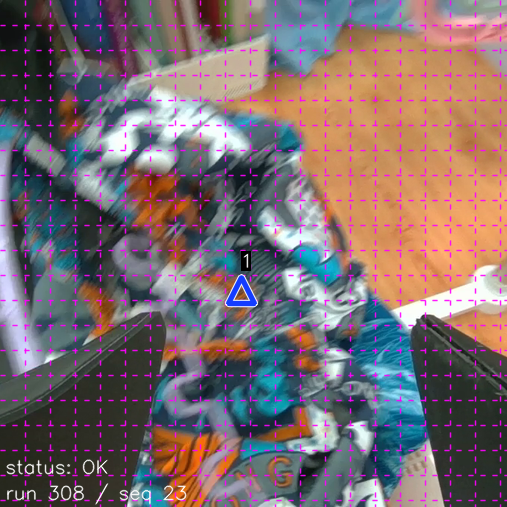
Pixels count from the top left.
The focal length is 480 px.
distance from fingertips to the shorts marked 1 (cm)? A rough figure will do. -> 26 cm
